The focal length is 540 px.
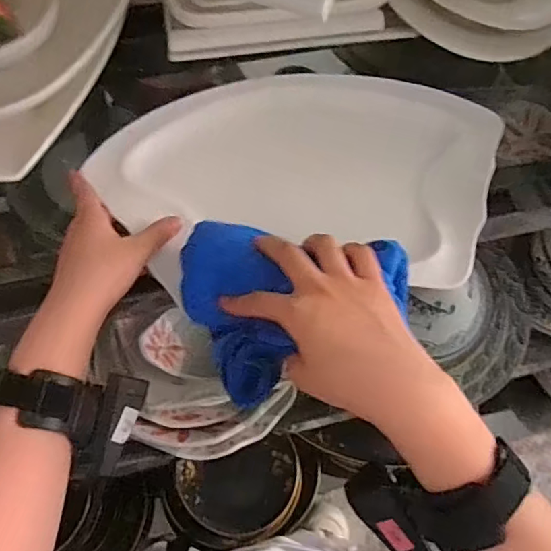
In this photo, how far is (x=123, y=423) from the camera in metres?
0.376

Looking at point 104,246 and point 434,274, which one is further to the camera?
point 434,274

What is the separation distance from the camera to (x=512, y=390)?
1411mm

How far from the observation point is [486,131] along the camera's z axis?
1.656 ft

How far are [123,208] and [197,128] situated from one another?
10.3 cm

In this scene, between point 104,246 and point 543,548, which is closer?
point 543,548

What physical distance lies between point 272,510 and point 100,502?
1.076 ft

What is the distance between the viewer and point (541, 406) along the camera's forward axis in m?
1.408

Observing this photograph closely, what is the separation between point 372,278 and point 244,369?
10.4 centimetres

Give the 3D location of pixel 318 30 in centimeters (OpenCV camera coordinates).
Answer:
(4.2, -23.8, 52.8)

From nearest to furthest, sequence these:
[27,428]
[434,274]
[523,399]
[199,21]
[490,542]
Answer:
1. [490,542]
2. [27,428]
3. [434,274]
4. [199,21]
5. [523,399]

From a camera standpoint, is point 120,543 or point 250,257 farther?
point 120,543

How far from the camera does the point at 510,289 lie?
0.794m

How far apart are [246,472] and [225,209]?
709 mm

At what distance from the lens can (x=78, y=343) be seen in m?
0.372

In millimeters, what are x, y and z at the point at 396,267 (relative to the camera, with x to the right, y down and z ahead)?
(86, -6, 389)

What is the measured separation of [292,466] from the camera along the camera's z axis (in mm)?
1028

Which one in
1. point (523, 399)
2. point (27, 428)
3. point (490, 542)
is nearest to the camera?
point (490, 542)

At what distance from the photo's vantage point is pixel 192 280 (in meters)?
0.393

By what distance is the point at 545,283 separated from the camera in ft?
2.517

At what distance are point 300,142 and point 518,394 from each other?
3.873 ft

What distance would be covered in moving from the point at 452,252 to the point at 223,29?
11.66 inches

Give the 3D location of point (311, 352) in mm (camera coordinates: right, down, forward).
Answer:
(22, 47, 329)
